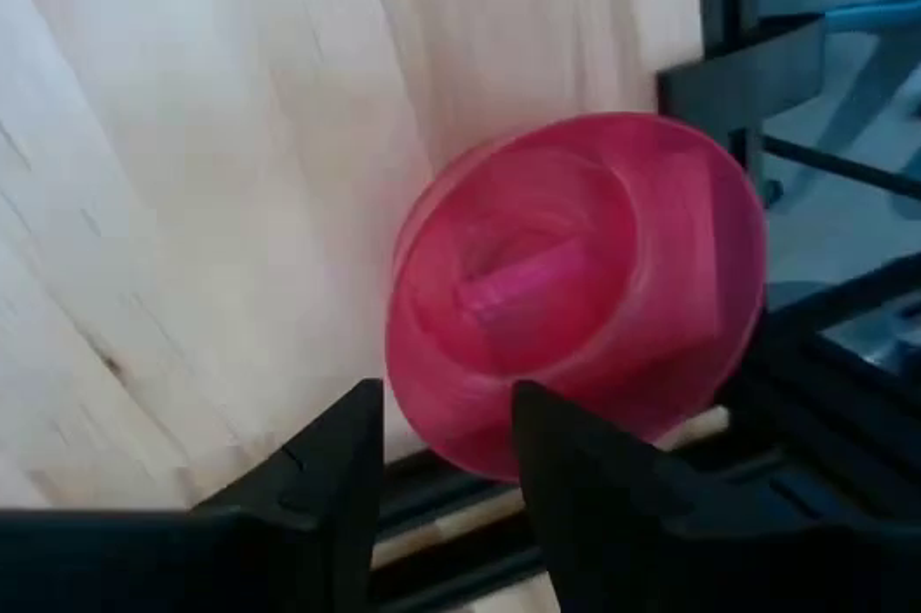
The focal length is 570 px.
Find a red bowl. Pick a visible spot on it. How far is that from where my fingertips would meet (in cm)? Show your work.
Where the fingertips would meet: pixel (436, 404), depth ≈ 11.0 cm
Red bowl: pixel (582, 244), depth ≈ 20.5 cm
Ahead = object depth - fingertip depth = 20.5 - 11.0 = 9.5 cm
Right of the fingertips ≈ 6.2 cm
Down from the fingertips ≈ -4.1 cm
Straight-line distance = √(ahead² + right² + down²) = √(9.5² + 6.2² + (-4.1)²) = 12.1 cm
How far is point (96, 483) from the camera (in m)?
0.21
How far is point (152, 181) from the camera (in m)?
0.17
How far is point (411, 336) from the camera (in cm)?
20.0
